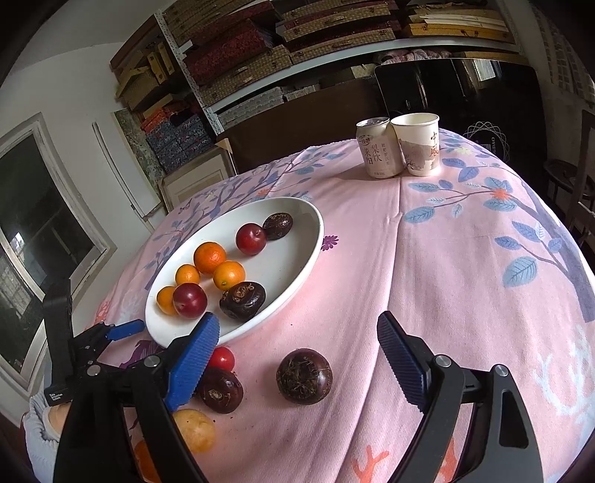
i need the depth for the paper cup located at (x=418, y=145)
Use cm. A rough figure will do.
25 centimetres
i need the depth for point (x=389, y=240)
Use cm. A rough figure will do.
23 centimetres
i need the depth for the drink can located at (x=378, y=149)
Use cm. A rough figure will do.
30 centimetres
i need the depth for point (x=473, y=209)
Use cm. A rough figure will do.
19 centimetres
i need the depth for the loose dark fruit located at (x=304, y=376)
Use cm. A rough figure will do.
14 centimetres
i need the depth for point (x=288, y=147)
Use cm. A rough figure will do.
111 centimetres
